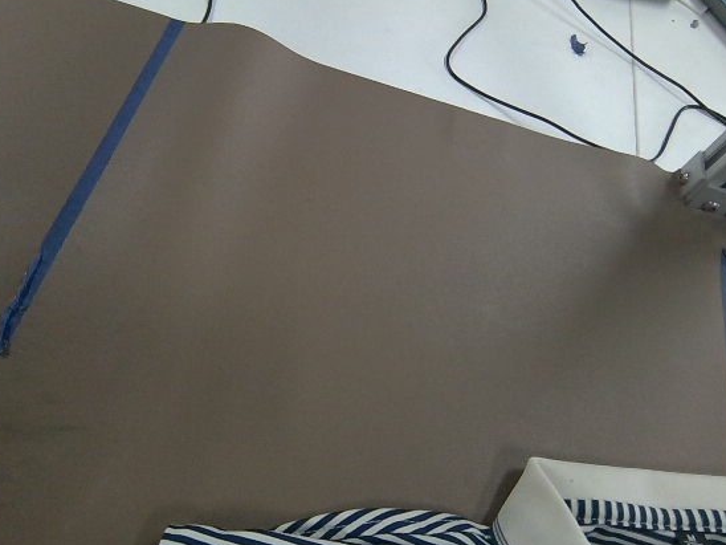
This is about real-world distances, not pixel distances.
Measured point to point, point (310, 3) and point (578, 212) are 0.374 m apart.
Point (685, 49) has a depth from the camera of 0.737 m.
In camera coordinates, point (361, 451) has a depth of 0.303 m.
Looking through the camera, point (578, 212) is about 0.415 m away.
